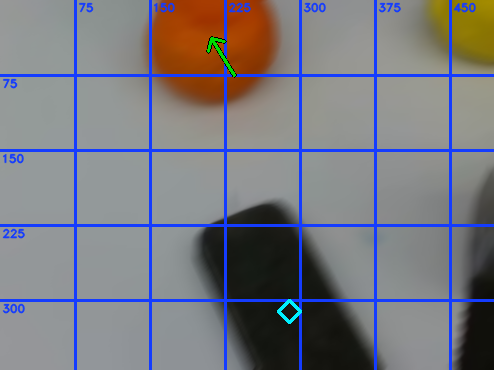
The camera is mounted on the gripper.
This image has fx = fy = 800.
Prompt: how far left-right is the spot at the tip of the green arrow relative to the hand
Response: Right: 2.6 centimeters.

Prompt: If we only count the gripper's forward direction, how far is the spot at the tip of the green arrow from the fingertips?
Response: Approx. 33.2 centimeters.

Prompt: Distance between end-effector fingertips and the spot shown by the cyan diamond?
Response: Approx. 29.0 centimeters.

